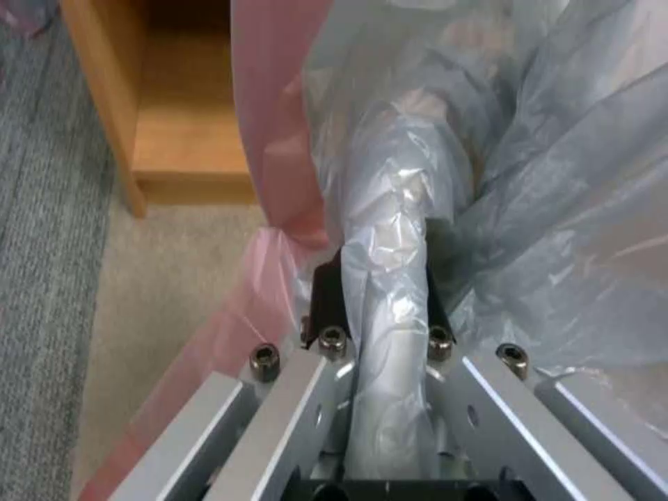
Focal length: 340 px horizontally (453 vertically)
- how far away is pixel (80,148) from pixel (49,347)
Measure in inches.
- Straight line: 8.3 inches.
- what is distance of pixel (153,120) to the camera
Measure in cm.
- Maybe 42.1 centimetres.
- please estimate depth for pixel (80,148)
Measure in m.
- 0.457 metres from the camera.
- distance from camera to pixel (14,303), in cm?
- It's 36.7 centimetres away.
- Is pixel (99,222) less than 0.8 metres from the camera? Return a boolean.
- True
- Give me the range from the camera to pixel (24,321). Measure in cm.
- It's roughly 36.4 centimetres from the lens.
